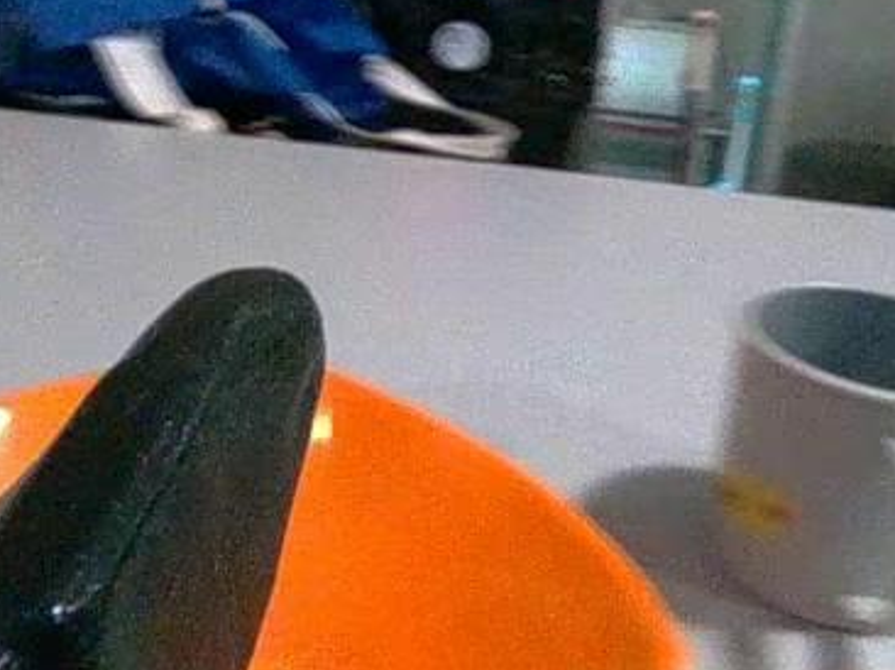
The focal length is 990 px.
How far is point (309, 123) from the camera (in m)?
0.838
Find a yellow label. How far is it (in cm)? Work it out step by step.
Pixel: (749, 500)
Endpoints: (725, 474), (782, 532)
Size in the image = √((782 − 725)² + (532 − 474)²) = 81 px
Physical size ≈ 2.4 cm
Depth = focal length × physical size / size in the image = 990 × 2.4 / 81 = 29.3 cm
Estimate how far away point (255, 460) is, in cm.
8.0
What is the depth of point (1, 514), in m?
0.061
